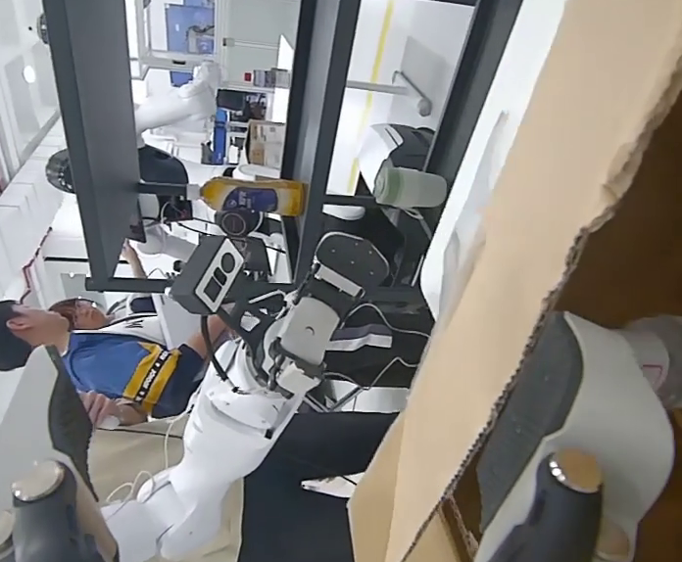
[request] Looking at this photo, what's the depth of point (483,27), in centimeters?
[reply] I'd say 92.5 cm.
[request] In this picture, how far from the camera is point (572,346), in centimeters?
[reply] Approximately 9.0 cm.
[request] Let me know the depth of point (657,466). Answer in centimeters.
[reply] Maybe 7.7 cm.
[request] In this picture, how far from the camera is point (292,253), in centimeters?
[reply] Roughly 89.2 cm from the viewpoint.
[request] Along the optical axis, what's the offset from point (202,292) to point (246,16), in centimeters?
[reply] Roughly 344.9 cm farther from the camera.
[request] point (517,486) further than 3 cm from cam
[reply] yes
[request] Say how far point (517,486) is from point (657,466). Answer in centimeters.
[reply] Around 2.3 cm, point to point.
